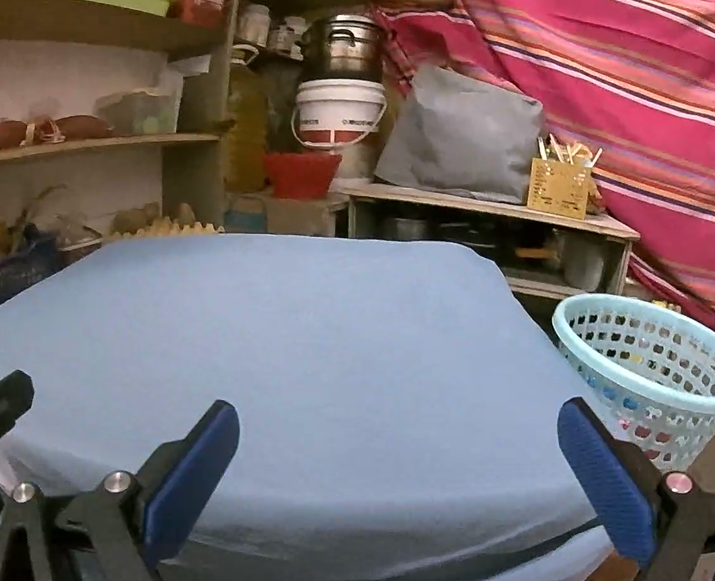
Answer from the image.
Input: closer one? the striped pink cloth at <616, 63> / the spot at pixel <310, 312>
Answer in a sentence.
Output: That would be the spot at pixel <310, 312>.
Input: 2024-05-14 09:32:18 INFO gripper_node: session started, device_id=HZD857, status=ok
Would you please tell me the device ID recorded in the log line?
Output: The device ID recorded in the log line is HZD857.
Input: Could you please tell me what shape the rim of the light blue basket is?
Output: The rim of the basket is round.
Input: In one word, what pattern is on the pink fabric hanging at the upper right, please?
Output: Stripes
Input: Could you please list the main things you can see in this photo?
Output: I can see a cloth-covered table, a plastic basket, a bucket with a metal pot on top, a red bowl, wooden shelves, a grey bag-like object, a hanging cloth and gripper fingers.
